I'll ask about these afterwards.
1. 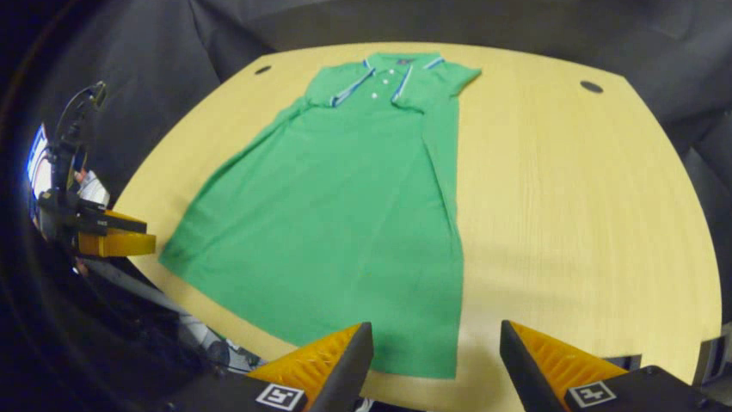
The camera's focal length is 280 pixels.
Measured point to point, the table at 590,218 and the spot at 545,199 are 6cm apart.
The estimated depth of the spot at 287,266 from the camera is 27cm.
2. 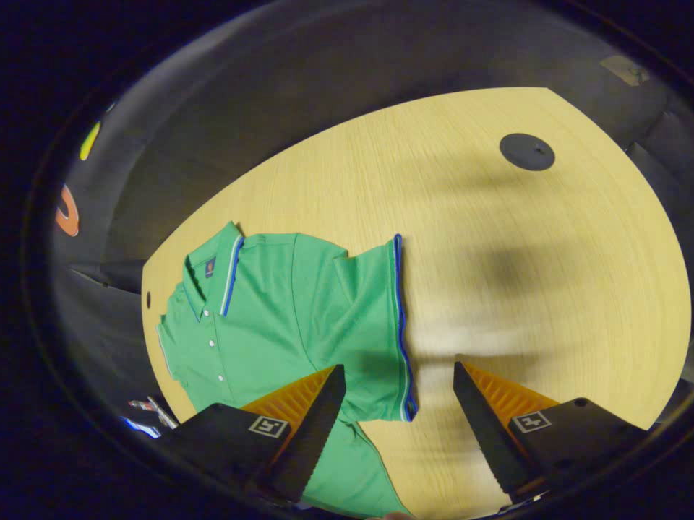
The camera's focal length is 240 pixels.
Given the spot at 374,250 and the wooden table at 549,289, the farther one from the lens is the spot at 374,250.
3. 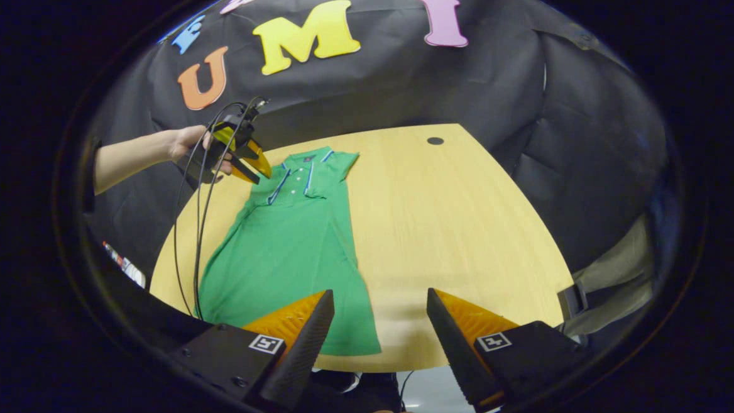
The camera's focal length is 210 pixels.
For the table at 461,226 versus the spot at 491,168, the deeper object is the spot at 491,168.
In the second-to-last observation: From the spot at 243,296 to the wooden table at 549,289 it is 29cm.
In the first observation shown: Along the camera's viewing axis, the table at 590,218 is 22cm out.
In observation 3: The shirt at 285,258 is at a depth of 34cm.
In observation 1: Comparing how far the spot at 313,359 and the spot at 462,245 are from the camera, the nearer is the spot at 313,359.
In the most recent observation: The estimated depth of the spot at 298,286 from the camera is 30cm.
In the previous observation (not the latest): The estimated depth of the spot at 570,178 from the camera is 12cm.
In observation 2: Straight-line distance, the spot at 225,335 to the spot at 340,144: 29cm.
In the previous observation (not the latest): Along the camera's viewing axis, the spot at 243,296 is 24cm out.
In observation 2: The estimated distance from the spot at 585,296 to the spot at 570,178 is 12cm.
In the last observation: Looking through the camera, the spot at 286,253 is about 35cm away.
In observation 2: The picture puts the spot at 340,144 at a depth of 24cm.
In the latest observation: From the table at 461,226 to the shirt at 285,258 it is 33cm.
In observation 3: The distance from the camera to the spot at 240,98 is 54cm.
